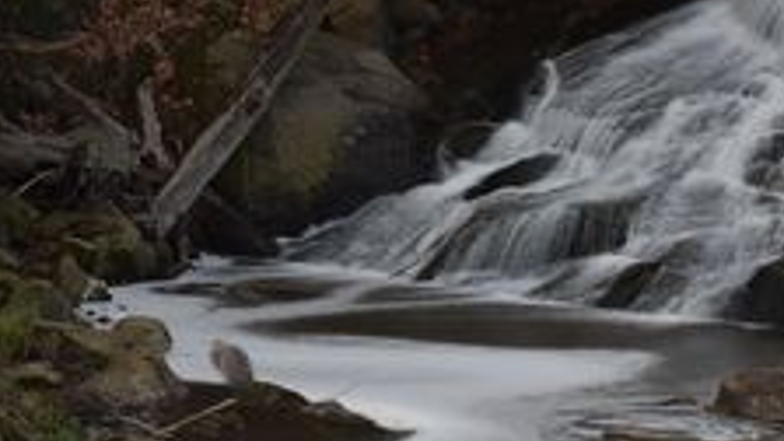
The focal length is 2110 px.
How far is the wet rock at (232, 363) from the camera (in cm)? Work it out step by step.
Opposite edges: (232, 342), (232, 386)
Physical size: about 21.4 cm
Size in pixels = 386 - 342 = 44 px
Distance from the camera = focal length * physical size / size in pixels = 2110 * 21.4 / 44 = 1026.2 cm
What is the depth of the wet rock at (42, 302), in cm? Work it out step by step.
Opposite edges: (1, 307), (74, 308)
Physical size: about 36.3 cm
Size in pixels = sqrt((74 - 1)^2 + (308 - 307)^2) = 73 px
Distance from the camera = focal length * physical size / size in pixels = 2110 * 36.3 / 73 = 1049.2 cm
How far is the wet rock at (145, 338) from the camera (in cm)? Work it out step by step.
Opposite edges: (110, 330), (173, 340)
Physical size: about 31.0 cm
Size in pixels = sqrt((173 - 110)^2 + (340 - 330)^2) = 64 px
Distance from the camera = focal length * physical size / size in pixels = 2110 * 31.0 / 64 = 1022.0 cm
